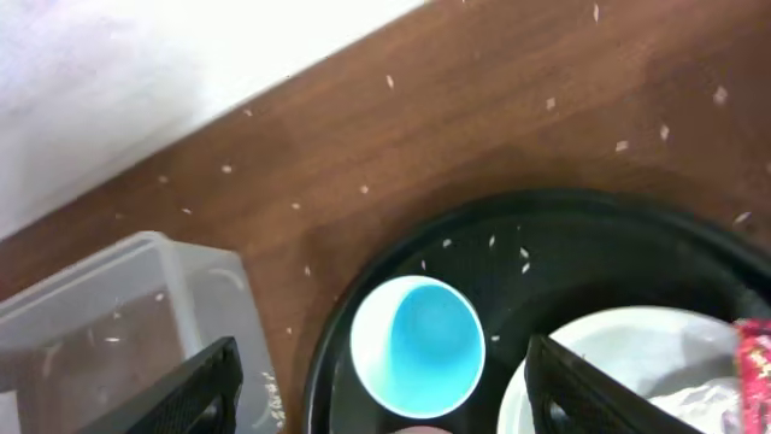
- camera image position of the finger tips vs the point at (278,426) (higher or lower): higher
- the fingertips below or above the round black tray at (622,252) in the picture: below
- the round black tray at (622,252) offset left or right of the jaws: 6.4 in to the right
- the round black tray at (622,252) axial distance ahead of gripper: 6.3 in
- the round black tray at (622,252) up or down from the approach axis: down
